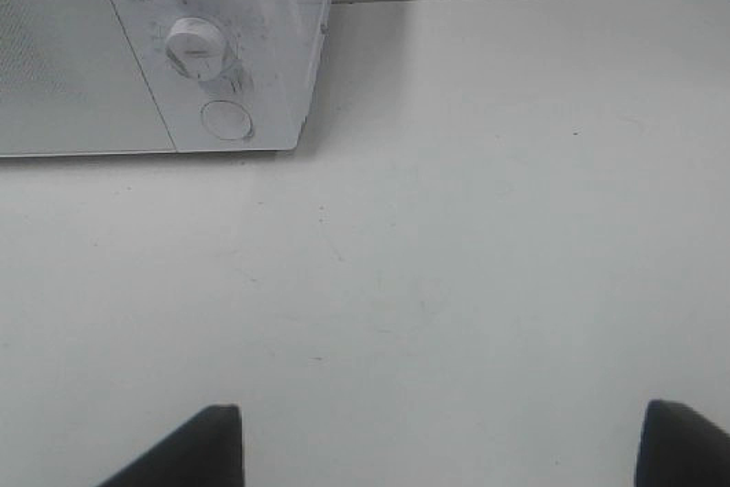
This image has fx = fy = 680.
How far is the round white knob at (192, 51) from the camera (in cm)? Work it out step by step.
Real size: about 3.9 cm
Edges: (174, 67), (219, 29)
Size in the image = sqrt((219 - 174)^2 + (67 - 29)^2) = 59 px
Depth = focal length * real size / size in the image = 680 * 3.9 / 59 = 44.9 cm
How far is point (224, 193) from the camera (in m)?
0.520
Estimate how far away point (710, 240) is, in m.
0.469
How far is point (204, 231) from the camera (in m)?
0.494
